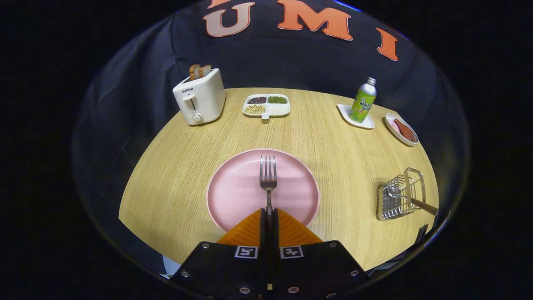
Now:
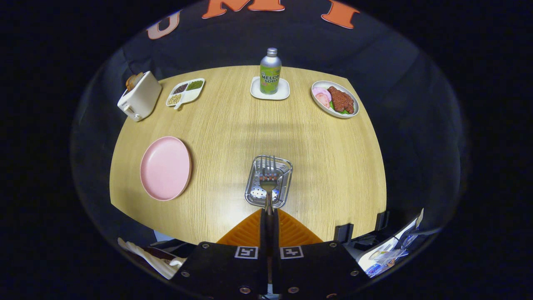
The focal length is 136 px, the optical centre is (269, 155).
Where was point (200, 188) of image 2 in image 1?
[324, 220]
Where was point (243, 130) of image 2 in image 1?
[355, 153]
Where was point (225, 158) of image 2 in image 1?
[348, 182]
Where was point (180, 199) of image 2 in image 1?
hidden
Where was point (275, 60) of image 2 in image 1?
[373, 88]
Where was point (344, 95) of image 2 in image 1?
[405, 126]
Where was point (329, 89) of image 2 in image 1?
[394, 121]
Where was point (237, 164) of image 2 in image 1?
[362, 188]
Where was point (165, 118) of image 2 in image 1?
[245, 128]
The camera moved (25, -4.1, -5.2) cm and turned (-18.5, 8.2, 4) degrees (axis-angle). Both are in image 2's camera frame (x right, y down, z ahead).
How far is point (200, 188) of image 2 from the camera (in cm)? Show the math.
Same point in image 1: (324, 220)
Lens distortion: too large to triangulate
Depth by eye ≈ 30.8 cm
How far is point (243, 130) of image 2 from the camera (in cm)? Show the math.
Same point in image 1: (355, 153)
Lens distortion: too large to triangulate
Depth by eye ≈ 37.3 cm
